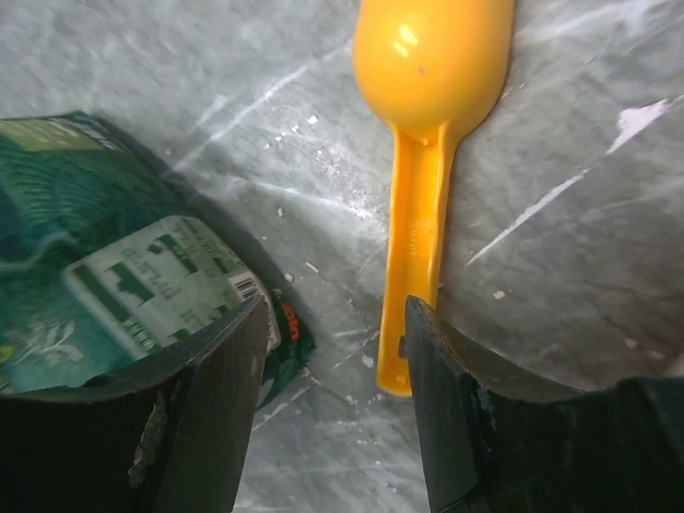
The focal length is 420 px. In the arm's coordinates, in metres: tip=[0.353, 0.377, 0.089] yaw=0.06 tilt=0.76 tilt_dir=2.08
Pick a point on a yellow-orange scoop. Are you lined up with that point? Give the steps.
Yellow-orange scoop: at (431, 58)
Going straight down, the gripper lands at: (390, 266)
Error right in the image ~ 0.026 m
Error up in the image ~ 0.086 m
Image right, in the arm's axes = (cos(yaw), sin(yaw)) = (cos(0.06), sin(0.06)) = (0.998, 0.060)
Image up, in the arm's axes = (-sin(yaw), cos(yaw)) = (-0.060, 0.998)
Move = error right * image right + error up * image up = 0.026 * (0.998, 0.060) + 0.086 * (-0.060, 0.998) = (0.021, 0.087) m
Target = tip + move = (0.353, 0.377) + (0.021, 0.087) = (0.374, 0.464) m
Distance to move = sqrt(0.021**2 + 0.087**2) = 0.089 m
Lined up (within 0.02 m)? 0.089 >= 0.02, so no
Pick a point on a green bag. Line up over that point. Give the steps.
Green bag: at (114, 273)
Going straight down, the gripper lands at: (390, 266)
Error right in the image ~ -0.084 m
Error up in the image ~ 0.009 m
Image right, in the arm's axes = (cos(yaw), sin(yaw)) = (cos(0.06), sin(0.06)) = (0.998, 0.060)
Image up, in the arm's axes = (-sin(yaw), cos(yaw)) = (-0.060, 0.998)
Move = error right * image right + error up * image up = -0.084 * (0.998, 0.060) + 0.009 * (-0.060, 0.998) = (-0.084, 0.004) m
Target = tip + move = (0.353, 0.377) + (-0.084, 0.004) = (0.269, 0.381) m
Distance to move = sqrt((-0.084)**2 + 0.004**2) = 0.084 m
Lined up before moving (within 0.02 m)? 0.084 >= 0.02, so no
